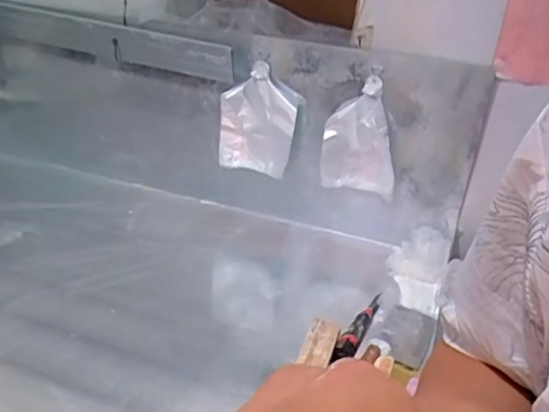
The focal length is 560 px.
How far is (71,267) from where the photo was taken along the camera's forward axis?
4.089ft

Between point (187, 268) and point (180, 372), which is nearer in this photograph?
point (180, 372)

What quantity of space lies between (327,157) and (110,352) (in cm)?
72.4

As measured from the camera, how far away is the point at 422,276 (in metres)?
1.31

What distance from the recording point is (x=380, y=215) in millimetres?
1468

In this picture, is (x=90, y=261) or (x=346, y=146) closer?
(x=90, y=261)

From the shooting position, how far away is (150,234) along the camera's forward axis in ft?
4.67

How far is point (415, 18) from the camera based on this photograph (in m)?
1.27

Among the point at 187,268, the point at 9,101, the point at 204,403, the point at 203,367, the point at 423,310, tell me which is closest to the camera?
the point at 204,403

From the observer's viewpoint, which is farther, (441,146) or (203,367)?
(441,146)

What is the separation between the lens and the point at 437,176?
1.47 metres

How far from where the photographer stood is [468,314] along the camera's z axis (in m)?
0.35

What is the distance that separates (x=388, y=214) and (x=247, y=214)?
0.40 m

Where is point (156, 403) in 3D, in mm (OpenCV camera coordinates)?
(-186, 313, 882)

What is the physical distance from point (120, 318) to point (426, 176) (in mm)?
831

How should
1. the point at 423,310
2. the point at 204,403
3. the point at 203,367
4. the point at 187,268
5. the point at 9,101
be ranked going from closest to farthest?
1. the point at 204,403
2. the point at 203,367
3. the point at 423,310
4. the point at 187,268
5. the point at 9,101

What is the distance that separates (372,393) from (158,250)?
1259mm

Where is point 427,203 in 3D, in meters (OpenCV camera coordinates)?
(0.405, -0.008, 1.483)

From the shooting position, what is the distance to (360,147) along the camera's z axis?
1.38 m

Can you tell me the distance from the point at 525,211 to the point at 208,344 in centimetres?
91.5

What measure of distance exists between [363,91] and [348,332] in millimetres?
581

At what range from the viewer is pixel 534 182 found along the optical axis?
292 millimetres

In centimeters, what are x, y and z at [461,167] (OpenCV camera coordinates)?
(49.3, -10.3, 148.4)
